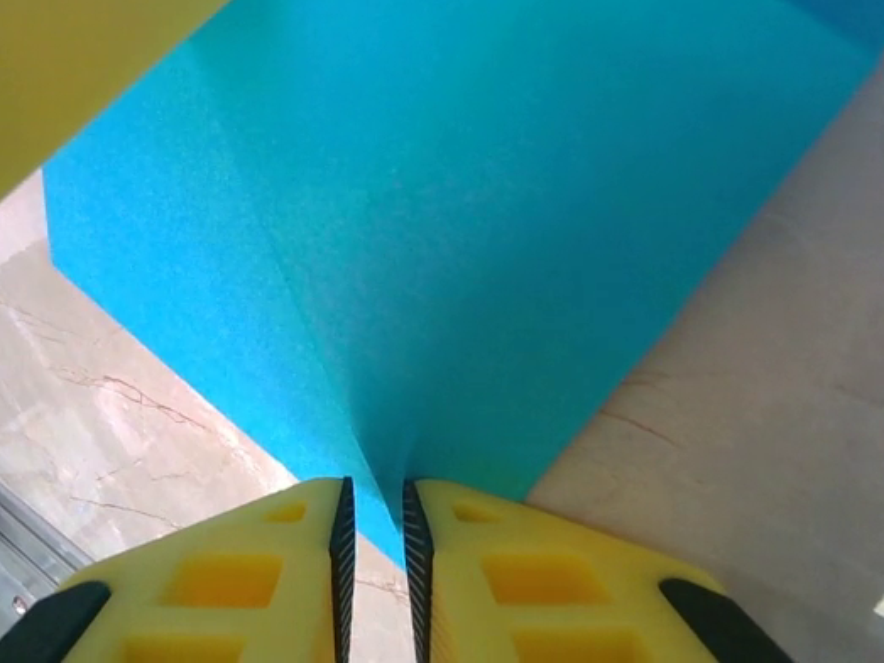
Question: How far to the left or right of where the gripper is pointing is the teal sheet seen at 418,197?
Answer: Right by 0.003 m.

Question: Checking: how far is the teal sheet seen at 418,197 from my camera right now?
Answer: 0.069 m.

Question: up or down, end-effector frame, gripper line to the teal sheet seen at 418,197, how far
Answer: Up by 0.048 m.

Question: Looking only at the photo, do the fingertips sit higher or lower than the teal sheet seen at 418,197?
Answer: Lower.

